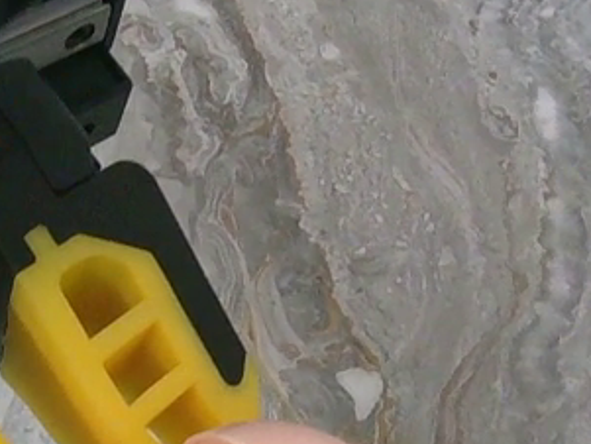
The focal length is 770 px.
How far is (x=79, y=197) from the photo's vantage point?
107 mm

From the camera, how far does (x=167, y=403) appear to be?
11.1 cm

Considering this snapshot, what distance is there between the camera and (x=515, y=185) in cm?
37.7

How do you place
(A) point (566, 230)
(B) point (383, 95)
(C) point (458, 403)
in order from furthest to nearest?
1. (B) point (383, 95)
2. (A) point (566, 230)
3. (C) point (458, 403)

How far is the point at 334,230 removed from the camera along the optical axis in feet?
1.155

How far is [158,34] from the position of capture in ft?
1.300

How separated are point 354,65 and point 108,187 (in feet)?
1.006

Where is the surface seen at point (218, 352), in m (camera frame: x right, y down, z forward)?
(-0.012, 0.020, 0.117)

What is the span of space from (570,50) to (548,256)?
0.129 metres

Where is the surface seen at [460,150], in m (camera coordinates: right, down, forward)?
(0.080, -0.034, 0.384)

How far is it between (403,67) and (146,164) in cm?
14.4

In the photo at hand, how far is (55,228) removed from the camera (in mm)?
104

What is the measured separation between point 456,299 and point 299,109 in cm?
12.0

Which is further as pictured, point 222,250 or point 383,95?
point 383,95

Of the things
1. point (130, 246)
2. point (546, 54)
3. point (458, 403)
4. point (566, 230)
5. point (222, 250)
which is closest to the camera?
point (130, 246)

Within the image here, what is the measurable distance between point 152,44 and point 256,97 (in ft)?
0.202

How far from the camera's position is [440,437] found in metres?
0.311

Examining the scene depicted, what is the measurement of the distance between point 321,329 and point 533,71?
0.620 ft

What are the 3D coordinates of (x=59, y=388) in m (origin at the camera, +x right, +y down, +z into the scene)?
(-0.035, 0.024, 0.109)

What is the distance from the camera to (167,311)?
4.44 inches

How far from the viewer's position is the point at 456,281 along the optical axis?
0.347 m

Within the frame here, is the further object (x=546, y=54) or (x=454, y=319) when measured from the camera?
(x=546, y=54)

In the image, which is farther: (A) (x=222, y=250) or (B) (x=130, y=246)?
(A) (x=222, y=250)
